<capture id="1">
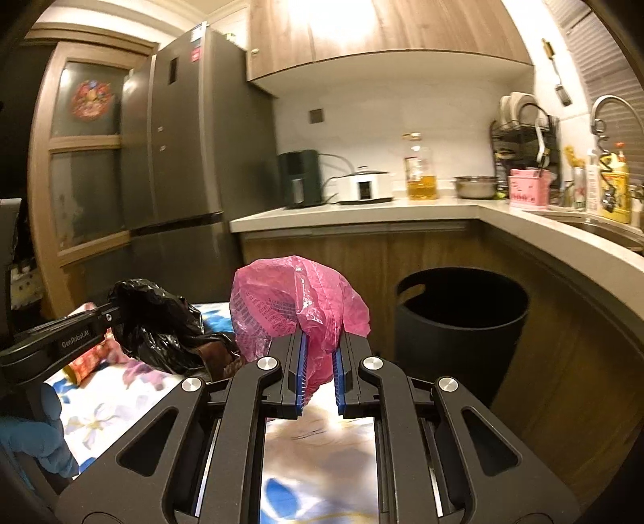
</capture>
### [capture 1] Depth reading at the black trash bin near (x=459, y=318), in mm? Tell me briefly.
Depth: 423mm.

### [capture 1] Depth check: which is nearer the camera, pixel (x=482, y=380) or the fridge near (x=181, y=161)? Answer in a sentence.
Pixel (x=482, y=380) is the nearer one.

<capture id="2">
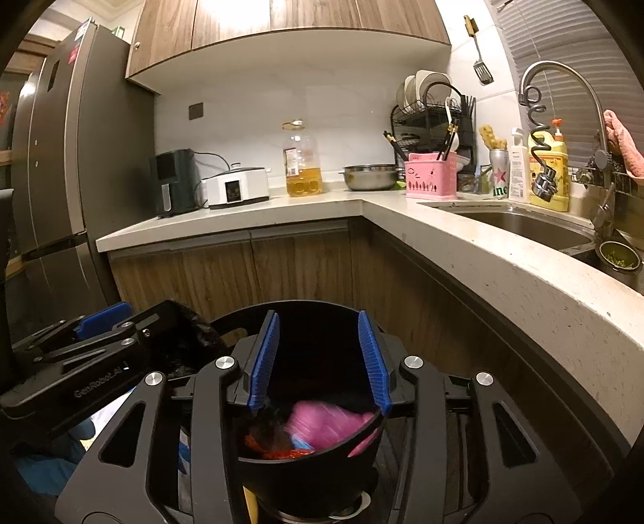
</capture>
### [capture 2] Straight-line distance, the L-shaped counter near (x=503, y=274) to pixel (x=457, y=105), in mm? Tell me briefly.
About 981mm, straight-line.

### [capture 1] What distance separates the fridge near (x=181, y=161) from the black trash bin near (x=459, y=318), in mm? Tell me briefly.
roughly 1086mm

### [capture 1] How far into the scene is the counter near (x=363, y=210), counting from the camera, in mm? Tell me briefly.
Approximately 840mm.

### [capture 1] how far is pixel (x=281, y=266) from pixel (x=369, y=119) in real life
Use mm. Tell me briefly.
Close to 1393mm.

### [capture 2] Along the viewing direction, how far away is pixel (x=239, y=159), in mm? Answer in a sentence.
The camera is 1133mm from pixel (x=239, y=159).

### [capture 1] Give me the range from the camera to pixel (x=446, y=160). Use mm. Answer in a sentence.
It's 1175mm away.

